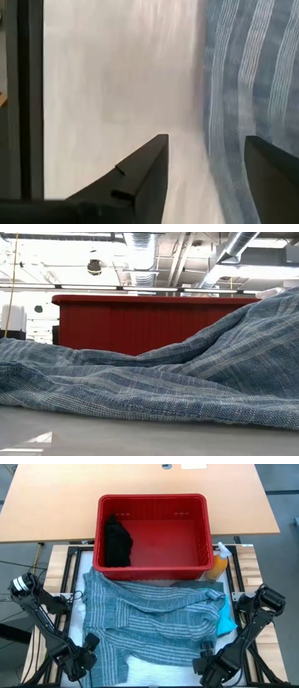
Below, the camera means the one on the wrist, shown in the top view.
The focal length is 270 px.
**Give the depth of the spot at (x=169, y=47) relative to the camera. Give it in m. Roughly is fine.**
0.14 meters.

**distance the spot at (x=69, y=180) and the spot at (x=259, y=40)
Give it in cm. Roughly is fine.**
13 centimeters.

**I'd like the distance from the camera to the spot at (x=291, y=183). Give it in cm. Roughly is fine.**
7 centimeters.

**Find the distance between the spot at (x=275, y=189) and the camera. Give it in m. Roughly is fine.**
0.08 meters.

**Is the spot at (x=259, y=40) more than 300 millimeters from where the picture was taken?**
No.

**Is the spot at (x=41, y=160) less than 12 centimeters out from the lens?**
No.

